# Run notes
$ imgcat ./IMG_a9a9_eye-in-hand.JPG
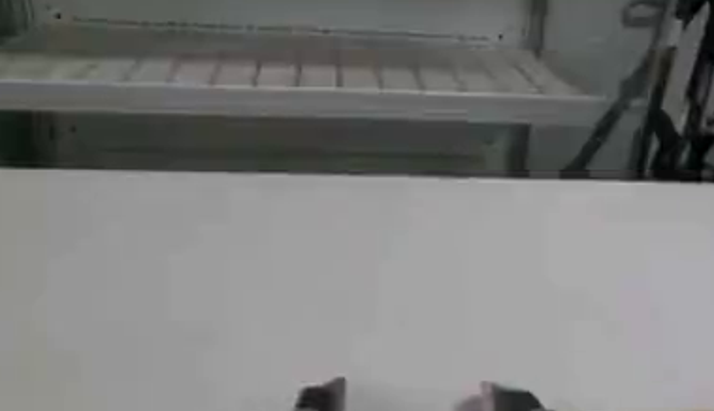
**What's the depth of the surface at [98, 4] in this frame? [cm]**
113

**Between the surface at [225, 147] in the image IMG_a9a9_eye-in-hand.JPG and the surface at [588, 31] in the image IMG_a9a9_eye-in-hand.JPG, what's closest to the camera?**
surface at [588, 31] in the image IMG_a9a9_eye-in-hand.JPG

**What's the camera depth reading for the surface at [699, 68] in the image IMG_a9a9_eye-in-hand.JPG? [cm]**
99

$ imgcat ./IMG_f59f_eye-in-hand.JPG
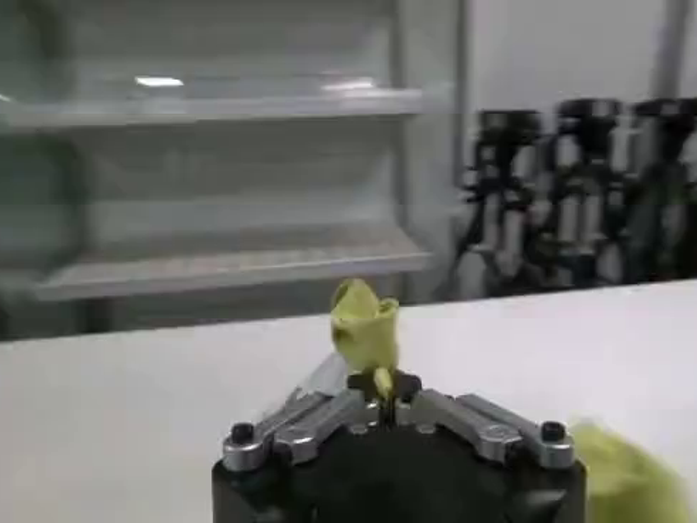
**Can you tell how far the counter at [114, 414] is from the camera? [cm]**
44

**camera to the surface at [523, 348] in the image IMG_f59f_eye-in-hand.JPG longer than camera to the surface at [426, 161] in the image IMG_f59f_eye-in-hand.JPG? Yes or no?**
no

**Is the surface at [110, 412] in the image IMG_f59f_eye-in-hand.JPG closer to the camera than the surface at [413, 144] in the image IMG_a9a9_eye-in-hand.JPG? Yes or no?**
yes

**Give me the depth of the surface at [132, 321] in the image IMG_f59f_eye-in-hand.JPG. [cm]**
140

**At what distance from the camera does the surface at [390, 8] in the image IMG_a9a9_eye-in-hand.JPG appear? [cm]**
117

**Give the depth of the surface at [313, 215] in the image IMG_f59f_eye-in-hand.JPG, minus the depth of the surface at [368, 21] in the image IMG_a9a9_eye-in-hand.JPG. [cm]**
28

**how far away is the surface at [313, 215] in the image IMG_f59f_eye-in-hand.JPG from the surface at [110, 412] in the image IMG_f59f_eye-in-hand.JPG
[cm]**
105

